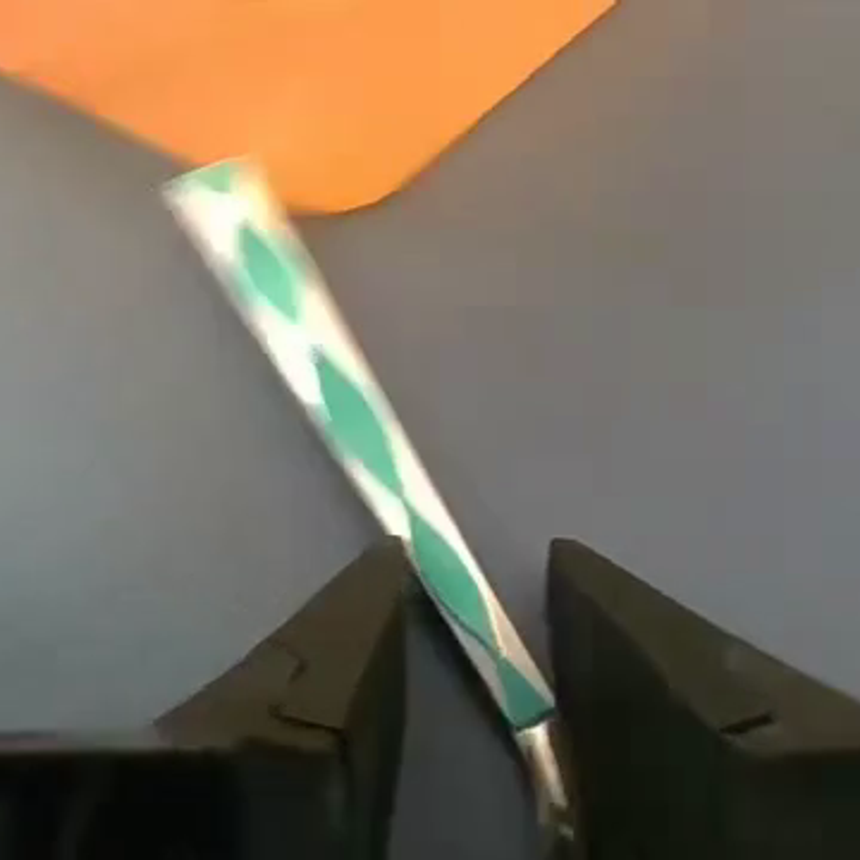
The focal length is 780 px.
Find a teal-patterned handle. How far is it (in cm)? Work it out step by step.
Pixel: (266, 266)
Endpoints: (340, 462), (401, 424)
Size in the image = √((401 - 340)² + (462 - 424)²) = 72 px
True size ≈ 1.1 cm
Depth = focal length · true size / size in the image = 780 · 1.1 / 72 = 11.9 cm
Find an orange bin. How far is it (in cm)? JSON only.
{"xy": [335, 87], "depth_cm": 15.6}
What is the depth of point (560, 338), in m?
0.13
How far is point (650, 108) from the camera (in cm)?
16.8
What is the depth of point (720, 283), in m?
0.14
